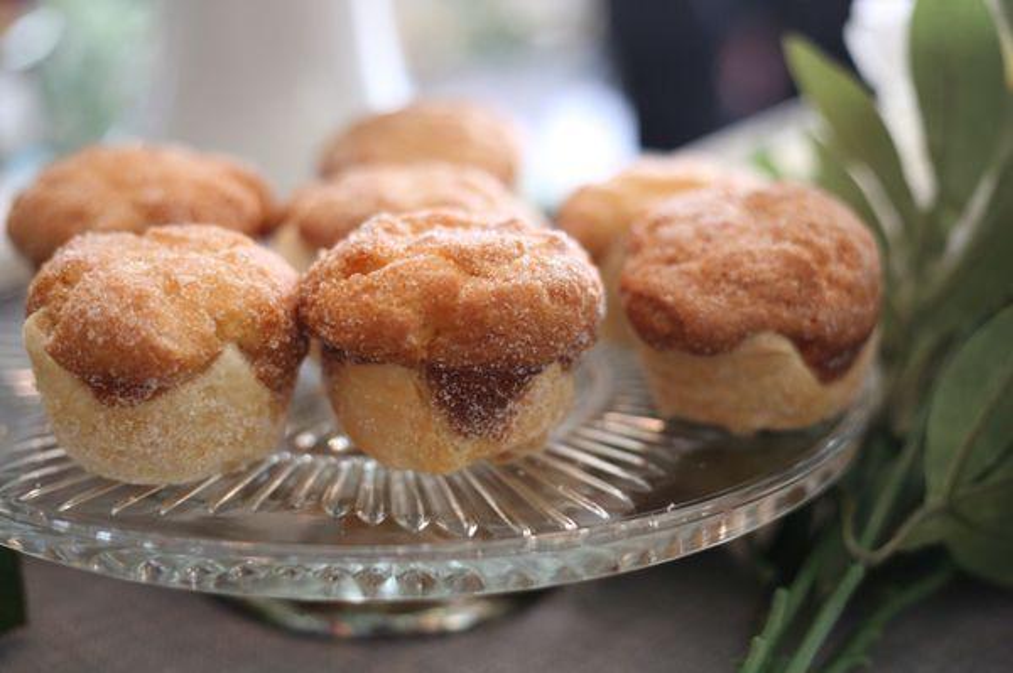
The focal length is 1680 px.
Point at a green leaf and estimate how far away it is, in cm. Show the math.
Location: (851, 120)
Endpoints: (790, 36), (919, 220)
Span in the image = sqrt((919 - 790)**2 + (220 - 36)**2) = 225 px
True span ~ 6.4 cm
Distance = focal length * true span / span in the image = 1680 * 6.4 / 225 = 47.8 cm
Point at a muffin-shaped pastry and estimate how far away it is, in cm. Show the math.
Location: (451, 336)
Endpoints: (323, 353), (600, 312)
Span in the image = sqrt((600 - 323)**2 + (353 - 312)**2) = 280 px
True span ~ 6.5 cm
Distance = focal length * true span / span in the image = 1680 * 6.5 / 280 = 39.0 cm
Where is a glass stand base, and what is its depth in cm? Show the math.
Location: (380, 616)
Endpoints: (228, 603), (542, 592)
Span in the image = sqrt((542 - 228)**2 + (603 - 592)**2) = 314 px
True span ~ 7.9 cm
Distance = focal length * true span / span in the image = 1680 * 7.9 / 314 = 42.3 cm
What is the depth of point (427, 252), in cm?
39.5
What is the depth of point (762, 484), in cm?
39.7
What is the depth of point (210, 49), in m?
0.586
